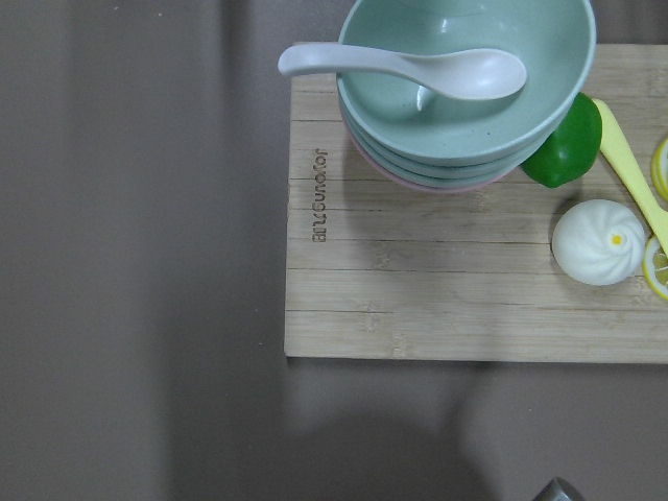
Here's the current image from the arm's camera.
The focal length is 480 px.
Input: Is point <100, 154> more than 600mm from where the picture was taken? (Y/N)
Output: N.
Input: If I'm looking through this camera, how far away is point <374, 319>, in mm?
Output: 353mm.
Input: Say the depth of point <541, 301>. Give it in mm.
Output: 352mm.
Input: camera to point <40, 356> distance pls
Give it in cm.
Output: 36.8cm.
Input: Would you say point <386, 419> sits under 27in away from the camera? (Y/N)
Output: Y.
